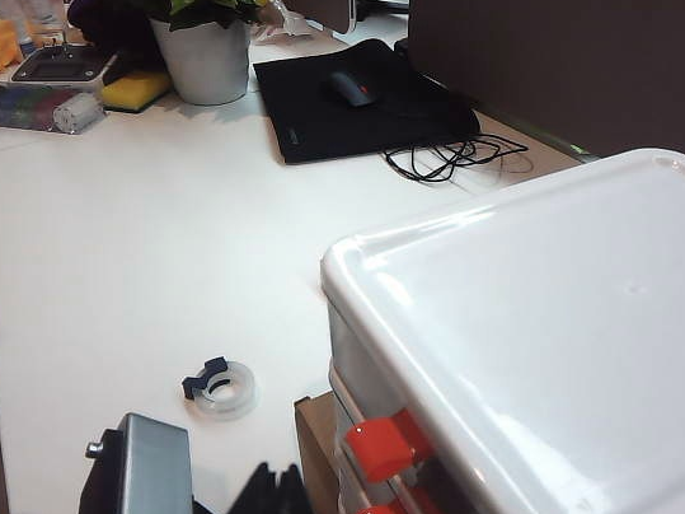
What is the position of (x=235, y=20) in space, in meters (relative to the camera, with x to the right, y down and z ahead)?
(-0.162, -0.357, 0.880)

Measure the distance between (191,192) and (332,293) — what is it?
0.585 metres

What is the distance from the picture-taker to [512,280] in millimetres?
184

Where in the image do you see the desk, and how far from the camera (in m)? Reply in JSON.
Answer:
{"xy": [149, 252], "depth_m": 0.632}

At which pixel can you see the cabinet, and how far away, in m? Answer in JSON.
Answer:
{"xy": [531, 327], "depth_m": 0.168}

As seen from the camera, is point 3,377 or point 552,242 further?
point 3,377

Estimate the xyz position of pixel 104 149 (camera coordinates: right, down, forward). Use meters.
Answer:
(-0.345, -0.156, 0.839)

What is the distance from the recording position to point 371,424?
16.5 centimetres

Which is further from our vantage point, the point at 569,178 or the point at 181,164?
the point at 181,164

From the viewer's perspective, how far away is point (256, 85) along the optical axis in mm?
1014

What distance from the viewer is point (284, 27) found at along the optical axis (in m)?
1.242

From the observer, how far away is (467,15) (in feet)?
2.749

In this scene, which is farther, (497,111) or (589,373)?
(497,111)

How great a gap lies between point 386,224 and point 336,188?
52.3 cm

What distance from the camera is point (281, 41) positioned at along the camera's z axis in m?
1.213

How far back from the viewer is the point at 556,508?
0.407 ft

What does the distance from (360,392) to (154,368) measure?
0.352 metres

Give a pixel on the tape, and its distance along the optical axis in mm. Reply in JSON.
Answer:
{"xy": [223, 388], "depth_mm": 475}

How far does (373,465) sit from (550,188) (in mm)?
129

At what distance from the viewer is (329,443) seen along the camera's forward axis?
32.2 centimetres
